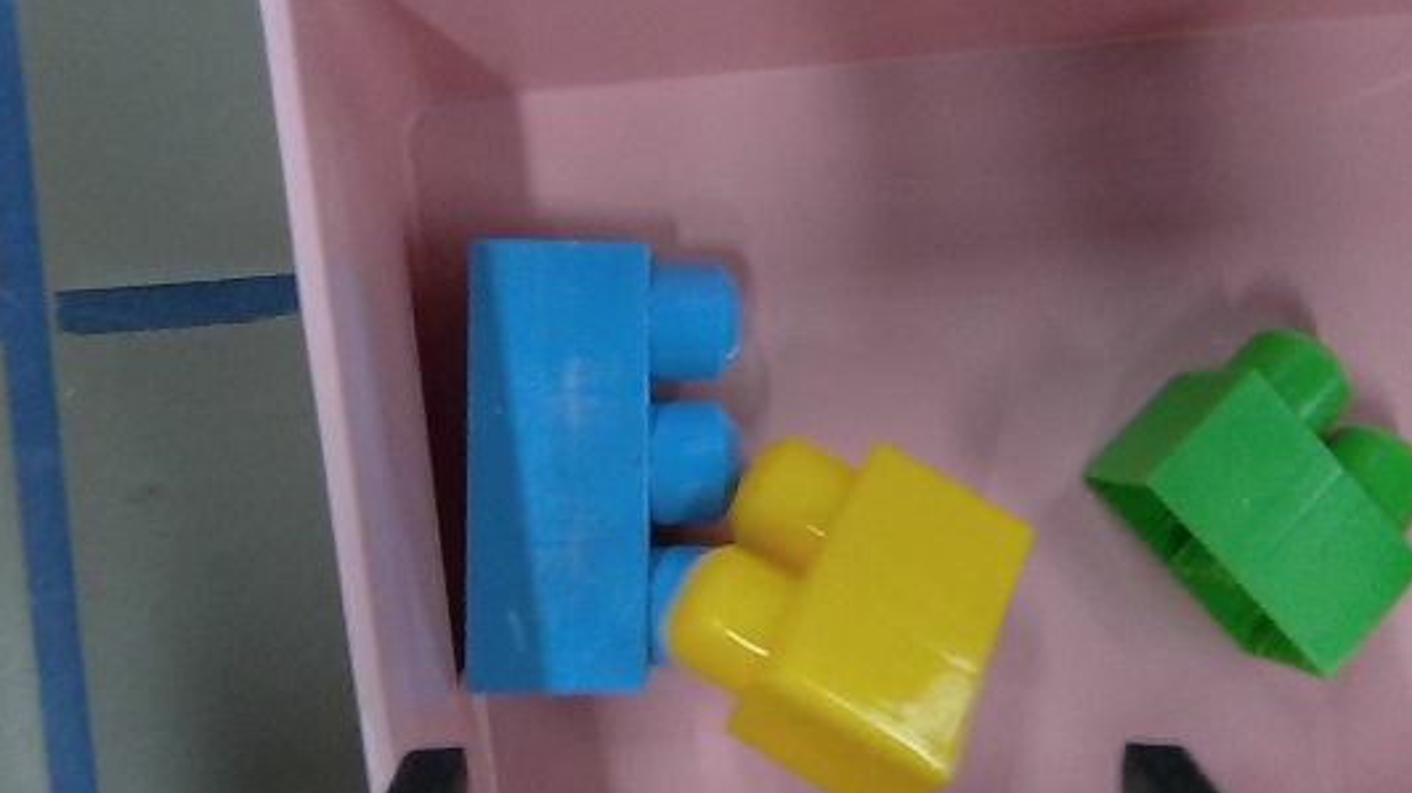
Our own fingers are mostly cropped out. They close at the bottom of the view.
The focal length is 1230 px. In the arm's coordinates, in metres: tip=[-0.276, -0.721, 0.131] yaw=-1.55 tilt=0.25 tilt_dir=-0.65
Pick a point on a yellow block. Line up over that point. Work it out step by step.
Yellow block: pixel (850, 608)
Where the gripper would land: (709, 659)
Error right in the picture ≈ 0.027 m
Error up in the picture ≈ 0.009 m
Picture right, in the arm's axes = (cos(yaw), sin(yaw)) = (cos(-1.55), sin(-1.55)) = (0.021, -1.000)
Picture up, in the arm's axes = (-sin(yaw), cos(yaw)) = (1.000, 0.021)
Move = error right · picture right + error up · picture up = 0.027 · (0.021, -1.000) + 0.009 · (1.000, 0.021) = (0.010, -0.027) m
Target = tip + move = (-0.276, -0.721) + (0.010, -0.027) = (-0.266, -0.748) m
Distance to move = √(0.010² + (-0.027)²) = 0.029 m
Lined up to begin with (within 0.02 m)? 0.029 ≥ 0.02, so no
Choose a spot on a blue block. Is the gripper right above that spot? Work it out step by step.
Blue block: pixel (585, 462)
Where the gripper would land: (709, 659)
Error right in the picture ≈ -0.023 m
Error up in the picture ≈ 0.038 m
Picture right, in the arm's axes = (cos(yaw), sin(yaw)) = (cos(-1.55), sin(-1.55)) = (0.021, -1.000)
Picture up, in the arm's axes = (-sin(yaw), cos(yaw)) = (1.000, 0.021)
Move = error right · picture right + error up · picture up = -0.023 · (0.021, -1.000) + 0.038 · (1.000, 0.021) = (0.038, 0.024) m
Target = tip + move = (-0.276, -0.721) + (0.038, 0.024) = (-0.238, -0.697) m
Distance to move = √(0.038² + 0.024²) = 0.045 m
Lined up (within 0.02 m)? 0.045 ≥ 0.02, so no
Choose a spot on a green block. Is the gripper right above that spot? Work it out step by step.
Green block: pixel (1275, 513)
Where the gripper would land: (709, 659)
Error right in the picture ≈ 0.130 m
Error up in the picture ≈ 0.024 m
Picture right, in the arm's axes = (cos(yaw), sin(yaw)) = (cos(-1.55), sin(-1.55)) = (0.021, -1.000)
Picture up, in the arm's axes = (-sin(yaw), cos(yaw)) = (1.000, 0.021)
Move = error right · picture right + error up · picture up = 0.130 · (0.021, -1.000) + 0.024 · (1.000, 0.021) = (0.027, -0.129) m
Target = tip + move = (-0.276, -0.721) + (0.027, -0.129) = (-0.249, -0.850) m
Distance to move = √(0.027² + (-0.129)²) = 0.132 m
Lined up (within 0.02 m)? 0.132 ≥ 0.02, so no
